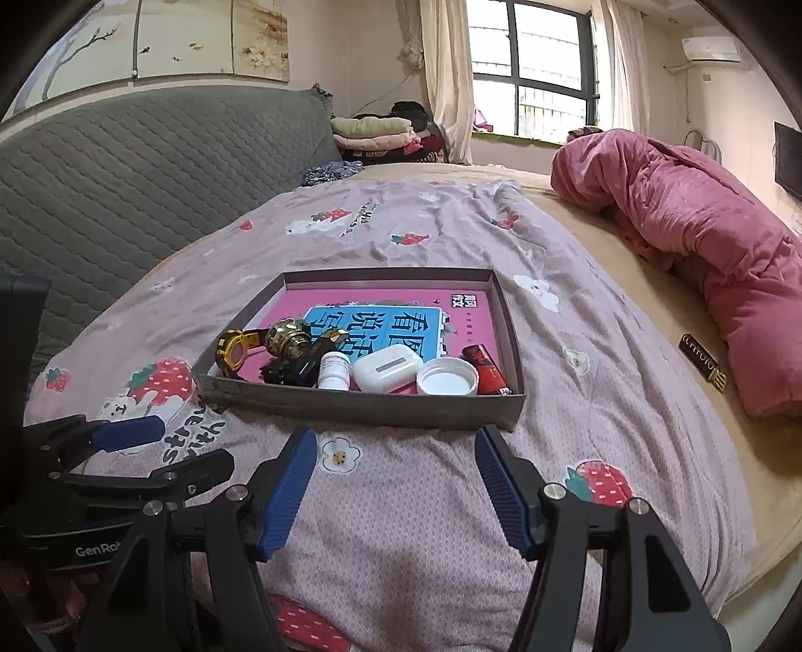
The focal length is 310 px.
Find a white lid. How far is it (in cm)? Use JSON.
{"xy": [447, 379], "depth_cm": 25.4}
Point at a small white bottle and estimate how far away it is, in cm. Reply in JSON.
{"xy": [335, 371], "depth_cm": 24.6}
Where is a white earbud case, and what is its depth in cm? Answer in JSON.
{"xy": [385, 371], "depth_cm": 25.1}
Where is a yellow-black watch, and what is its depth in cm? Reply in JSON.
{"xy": [235, 351], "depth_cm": 28.2}
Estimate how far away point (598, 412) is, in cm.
23.7
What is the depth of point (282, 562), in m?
0.16
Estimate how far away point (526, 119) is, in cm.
245.8
